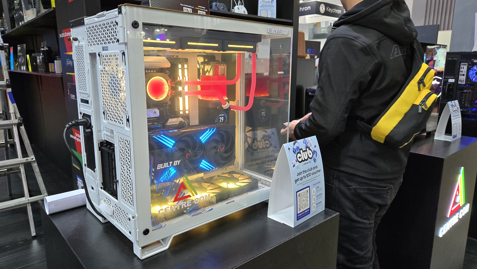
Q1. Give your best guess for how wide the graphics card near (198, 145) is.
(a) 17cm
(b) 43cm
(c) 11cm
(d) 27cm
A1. c

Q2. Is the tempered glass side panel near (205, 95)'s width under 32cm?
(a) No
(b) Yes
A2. a

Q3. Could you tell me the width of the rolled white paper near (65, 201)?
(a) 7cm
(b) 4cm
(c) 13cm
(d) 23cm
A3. b

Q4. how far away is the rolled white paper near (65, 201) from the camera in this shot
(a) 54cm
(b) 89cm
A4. b

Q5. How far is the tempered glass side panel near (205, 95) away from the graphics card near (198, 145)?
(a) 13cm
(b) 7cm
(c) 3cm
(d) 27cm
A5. a

